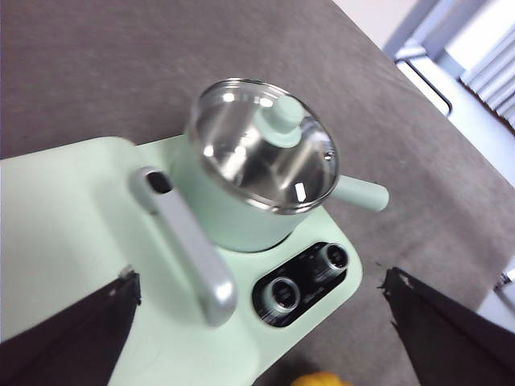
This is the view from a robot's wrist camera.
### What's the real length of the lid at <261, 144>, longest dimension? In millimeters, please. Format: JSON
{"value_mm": 152}

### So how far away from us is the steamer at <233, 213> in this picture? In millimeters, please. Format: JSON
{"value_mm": 319}

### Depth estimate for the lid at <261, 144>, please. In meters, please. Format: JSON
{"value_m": 0.331}

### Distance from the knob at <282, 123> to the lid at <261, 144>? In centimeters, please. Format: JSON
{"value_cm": 2.7}

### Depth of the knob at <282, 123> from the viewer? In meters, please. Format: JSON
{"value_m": 0.325}

